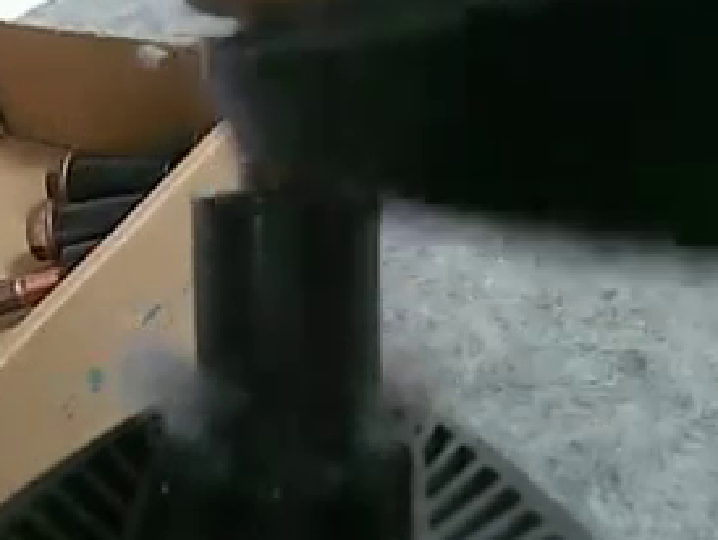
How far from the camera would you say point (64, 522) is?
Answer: I'd estimate 109 millimeters.
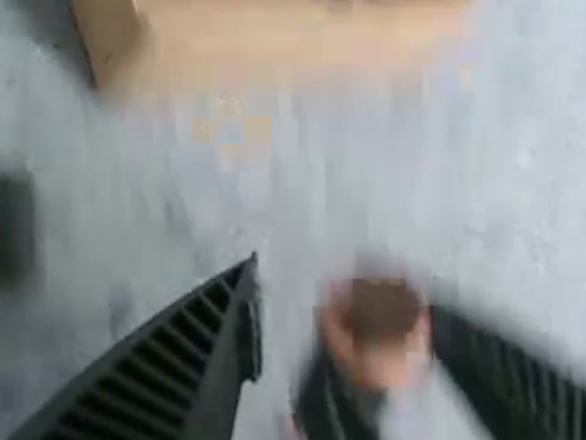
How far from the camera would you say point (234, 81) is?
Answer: I'd estimate 278 millimeters.
